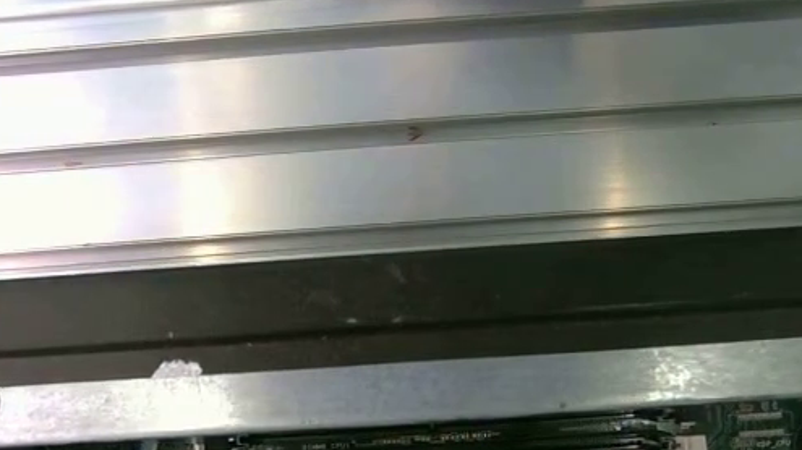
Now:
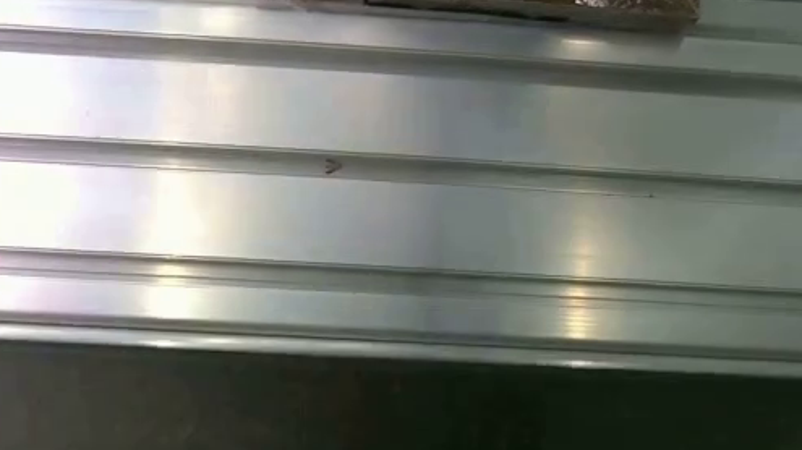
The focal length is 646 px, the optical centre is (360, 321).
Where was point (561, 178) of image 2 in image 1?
[626, 118]
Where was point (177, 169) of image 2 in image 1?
[277, 153]
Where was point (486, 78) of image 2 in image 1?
[547, 33]
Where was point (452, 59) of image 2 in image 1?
[514, 19]
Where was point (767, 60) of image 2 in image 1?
out of view
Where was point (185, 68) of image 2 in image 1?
[272, 61]
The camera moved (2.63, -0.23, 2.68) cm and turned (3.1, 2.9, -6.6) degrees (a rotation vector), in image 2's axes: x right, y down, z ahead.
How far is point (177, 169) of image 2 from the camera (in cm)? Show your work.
Same point in image 1: (277, 153)
Lens distortion: small
Corrected for the turn = (277, 153) rotated by (-3.1, -2.9, 6.6) degrees = (263, 179)
Disparity in x = 263 − 177 = 86 px
Pixels from centre = 263 − 360 = -97 px
Depth = (focal length × move right − pixels from centre × move ahead) ÷ disparity = (646 × 2.63 − (-97) × 2.68) ÷ 86 = (1698.98 − (-259.96)) ÷ 86 = 1958.94 ÷ 86 = 22.8 cm
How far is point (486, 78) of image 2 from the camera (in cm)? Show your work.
Same point in image 1: (547, 33)
Lens distortion: small
Corrected for the turn = (547, 33) rotated by (-3.1, -2.9, 6.6) degrees = (537, 98)
Disparity in x = 537 − 486 = 51 px
Pixels from centre = 537 − 360 = 177 px
Depth = (focal length × move right − pixels from centre × move ahead) ÷ disparity = (646 × 2.63 − 177 × 2.68) ÷ 51 = (1698.98 − 474.36) ÷ 51 = 1224.62 ÷ 51 = 24.0 cm
